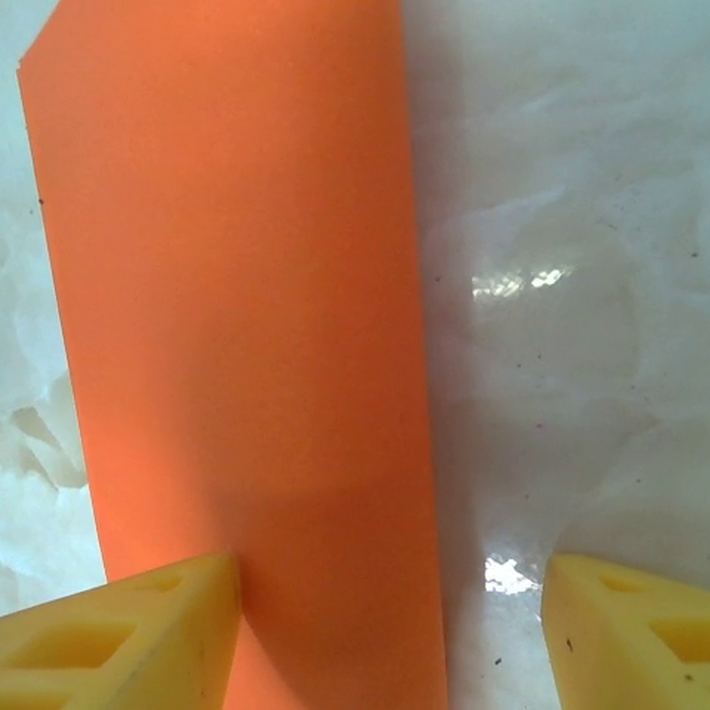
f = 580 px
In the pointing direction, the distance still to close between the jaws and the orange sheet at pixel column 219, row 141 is 1.9 centimeters.
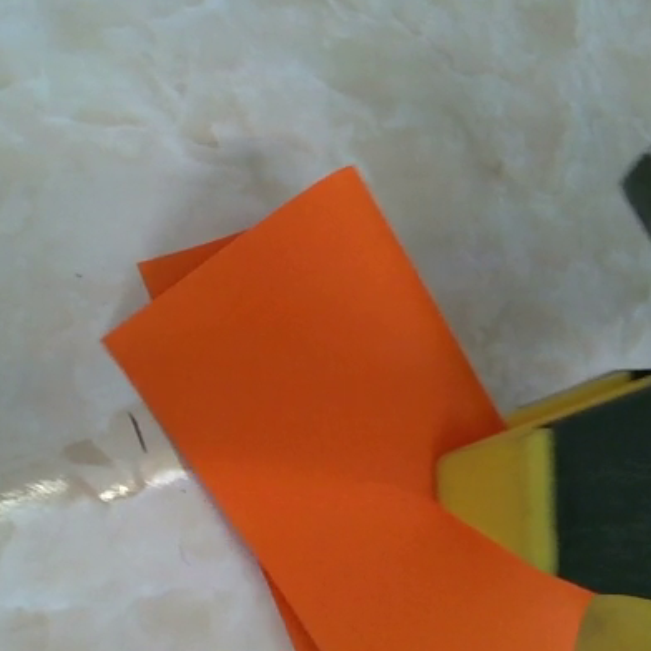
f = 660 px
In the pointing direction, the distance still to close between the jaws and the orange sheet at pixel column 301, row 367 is 11.2 centimeters.
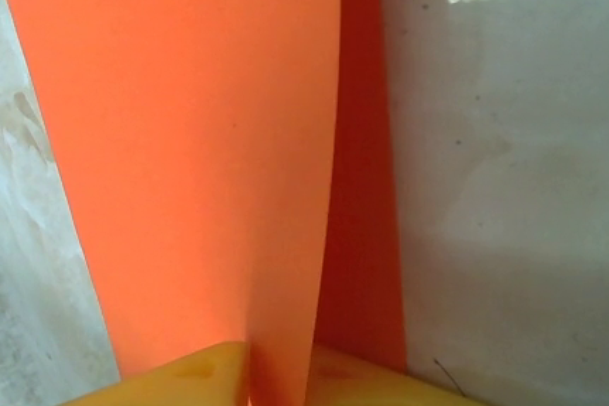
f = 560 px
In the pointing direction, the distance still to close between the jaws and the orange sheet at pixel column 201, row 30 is 1.7 centimeters.
